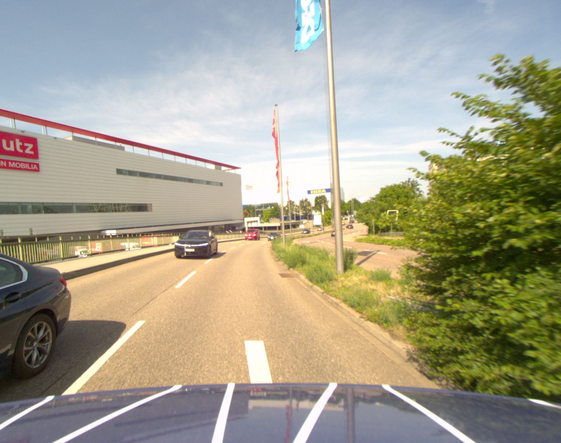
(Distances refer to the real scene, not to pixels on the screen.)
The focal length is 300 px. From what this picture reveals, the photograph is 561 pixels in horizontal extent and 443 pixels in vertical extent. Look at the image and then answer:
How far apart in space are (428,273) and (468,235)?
1.02 m

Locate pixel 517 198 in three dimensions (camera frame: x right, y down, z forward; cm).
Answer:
(160, -15, 240)

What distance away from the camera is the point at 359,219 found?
267ft

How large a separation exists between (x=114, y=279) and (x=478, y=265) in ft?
31.5

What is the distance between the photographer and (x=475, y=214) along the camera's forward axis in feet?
9.28

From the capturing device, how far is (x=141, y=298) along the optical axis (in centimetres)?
681

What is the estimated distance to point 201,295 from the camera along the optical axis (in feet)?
24.1

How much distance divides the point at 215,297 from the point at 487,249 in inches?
232

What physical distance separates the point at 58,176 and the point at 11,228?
14.9 meters

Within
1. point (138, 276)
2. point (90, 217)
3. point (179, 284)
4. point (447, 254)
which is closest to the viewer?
point (447, 254)

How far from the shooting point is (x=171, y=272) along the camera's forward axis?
11.0m

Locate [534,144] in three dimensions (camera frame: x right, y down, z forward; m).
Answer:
(1.64, -0.50, 2.34)

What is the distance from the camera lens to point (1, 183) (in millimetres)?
49428

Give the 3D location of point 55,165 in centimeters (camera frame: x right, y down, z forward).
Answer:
(-4996, -1237, 5979)

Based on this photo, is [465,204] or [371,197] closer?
[465,204]

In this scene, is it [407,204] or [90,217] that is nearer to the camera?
[90,217]

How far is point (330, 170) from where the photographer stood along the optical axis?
855cm

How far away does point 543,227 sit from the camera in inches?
99.0

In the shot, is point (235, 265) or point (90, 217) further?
point (90, 217)

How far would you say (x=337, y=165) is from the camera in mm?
8556

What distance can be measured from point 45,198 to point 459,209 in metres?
75.1

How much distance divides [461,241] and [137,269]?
38.8 ft

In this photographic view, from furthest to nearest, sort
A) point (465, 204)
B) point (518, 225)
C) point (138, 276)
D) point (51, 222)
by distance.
point (51, 222) > point (138, 276) > point (465, 204) > point (518, 225)
